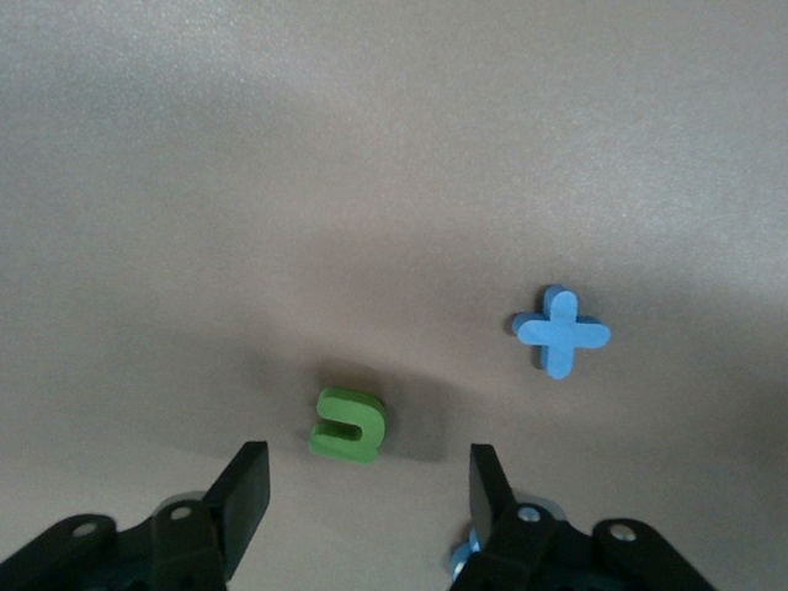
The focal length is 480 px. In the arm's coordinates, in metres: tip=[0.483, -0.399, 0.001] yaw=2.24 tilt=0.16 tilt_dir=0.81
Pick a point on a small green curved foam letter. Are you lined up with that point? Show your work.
Small green curved foam letter: at (347, 425)
Spot straight below the gripper: (368, 465)
Error right in the image ≈ -0.007 m
Error up in the image ≈ 0.017 m
Image right, in the arm's axes = (cos(yaw), sin(yaw)) = (cos(2.24), sin(2.24)) = (-0.620, 0.784)
Image up, in the arm's axes = (-sin(yaw), cos(yaw)) = (-0.784, -0.620)
Move = error right × image right + error up × image up = -0.007 × (-0.620, 0.784) + 0.017 × (-0.784, -0.620) = (-0.009, -0.016) m
Target = tip + move = (0.483, -0.399) + (-0.009, -0.016) = (0.474, -0.415) m
Length of the move = √((-0.009)² + (-0.016)²) = 0.018 m
Lined up (within 0.02 m)? 0.018 < 0.02, so yes
